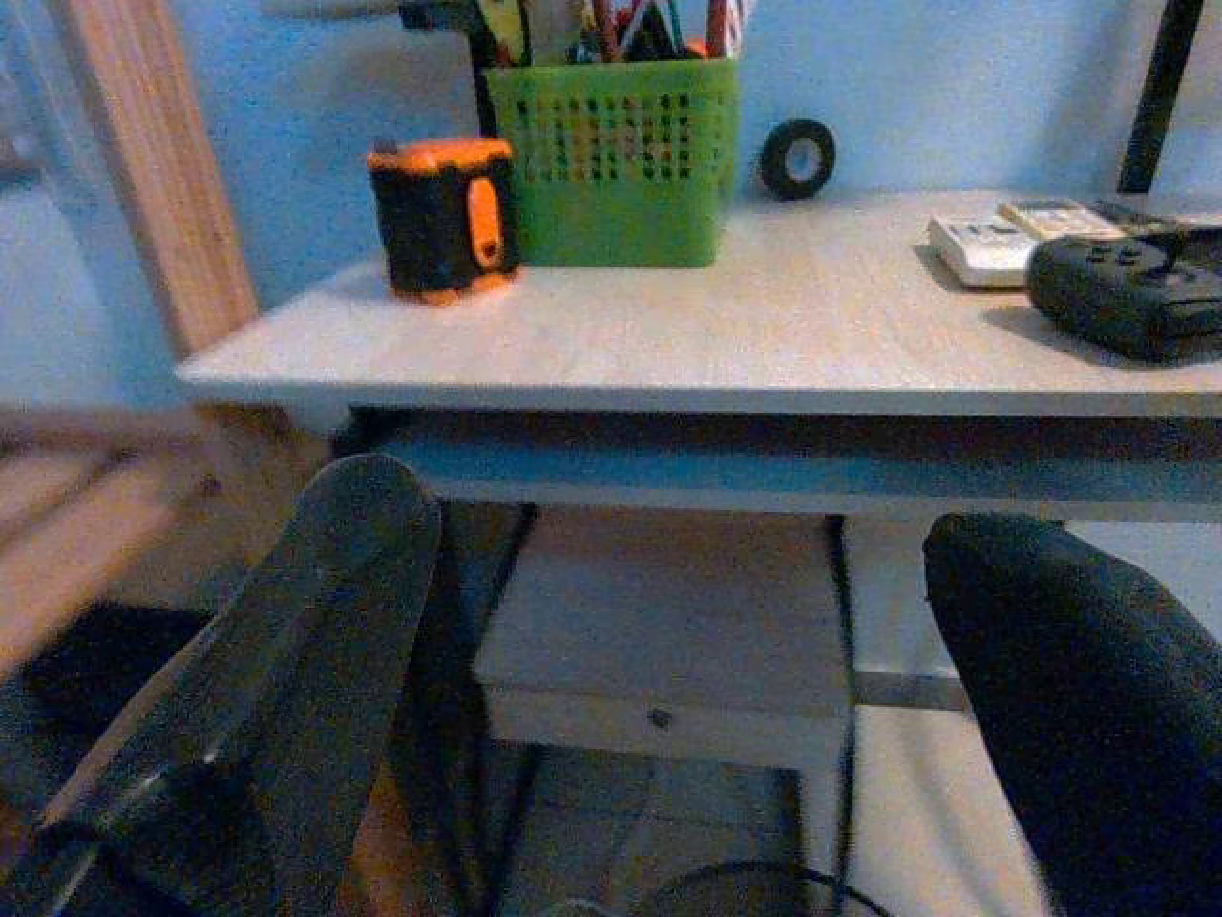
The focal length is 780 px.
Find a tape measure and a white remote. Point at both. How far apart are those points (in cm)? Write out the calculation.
Tape measure: at (443, 214), depth ~ 43.2 cm
White remote: at (984, 247), depth ~ 42.7 cm
Difference across the image ~ 30.0 cm
Depth difference = 43.2 - 42.7 = 0.5 cm
Distance = sqrt(difference across the image**2 + depth difference**2) = sqrt(30.0**2 + 0.5**2) = 30.0 cm
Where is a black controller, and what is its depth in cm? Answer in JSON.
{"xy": [1127, 287], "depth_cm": 31.7}
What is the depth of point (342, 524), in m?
0.079
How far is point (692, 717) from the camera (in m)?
0.622
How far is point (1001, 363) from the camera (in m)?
0.330
